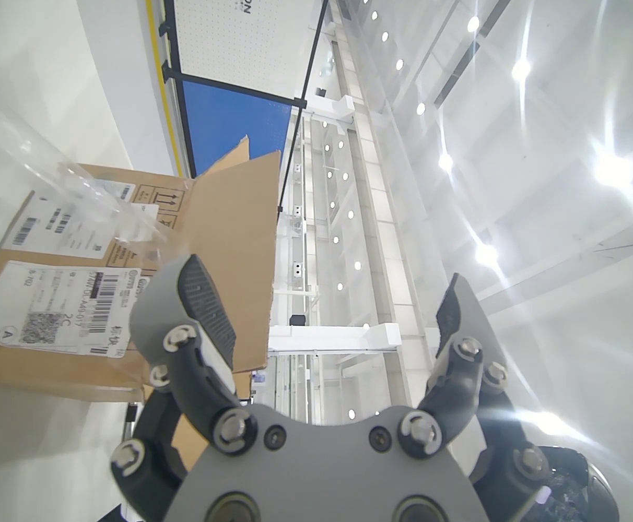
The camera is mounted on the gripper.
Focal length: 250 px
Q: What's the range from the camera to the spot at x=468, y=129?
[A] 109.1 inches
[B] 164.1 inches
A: B
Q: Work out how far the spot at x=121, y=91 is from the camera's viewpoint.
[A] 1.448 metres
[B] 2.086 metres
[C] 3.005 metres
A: A
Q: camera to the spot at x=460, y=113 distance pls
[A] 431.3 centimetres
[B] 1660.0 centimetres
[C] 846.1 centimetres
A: A
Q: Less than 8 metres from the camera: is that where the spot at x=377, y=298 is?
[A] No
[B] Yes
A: B
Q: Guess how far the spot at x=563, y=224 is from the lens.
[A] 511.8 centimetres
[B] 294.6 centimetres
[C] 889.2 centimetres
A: B
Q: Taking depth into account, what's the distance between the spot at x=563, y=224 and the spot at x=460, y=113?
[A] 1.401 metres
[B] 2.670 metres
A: B
